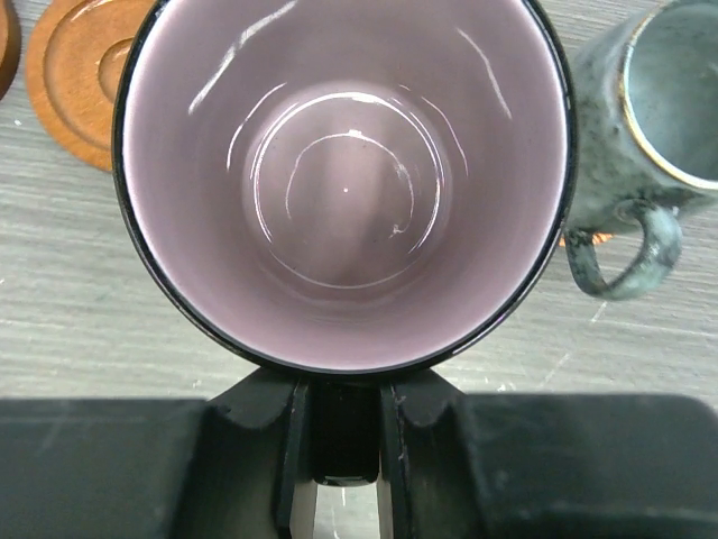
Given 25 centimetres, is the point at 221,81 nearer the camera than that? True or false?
true

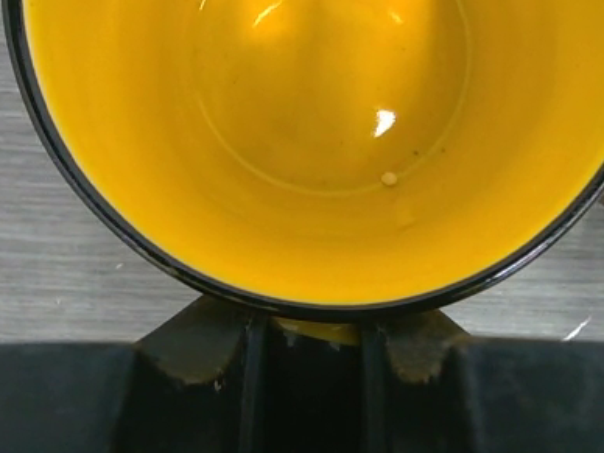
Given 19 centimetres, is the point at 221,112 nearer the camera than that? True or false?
true

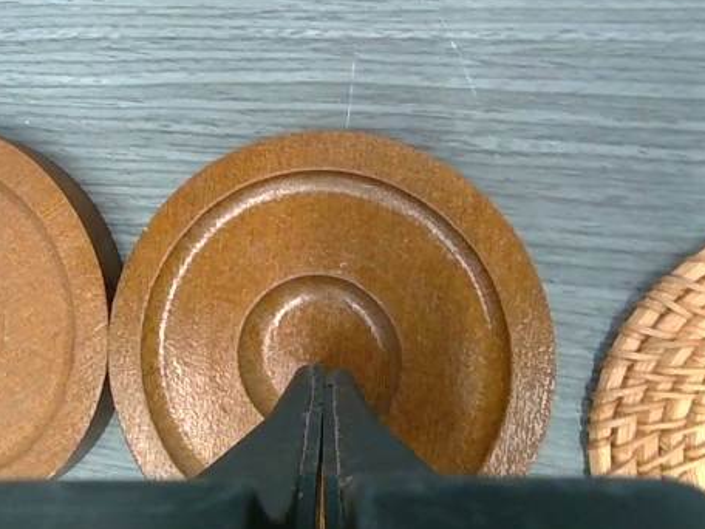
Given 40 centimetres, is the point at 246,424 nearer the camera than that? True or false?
true

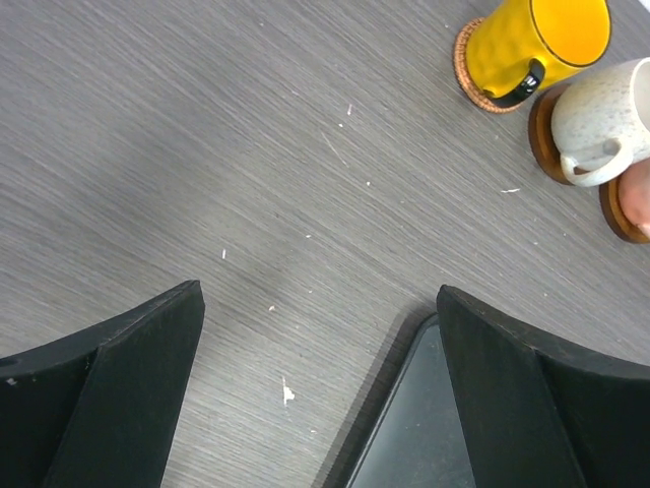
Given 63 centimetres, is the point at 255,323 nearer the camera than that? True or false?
true

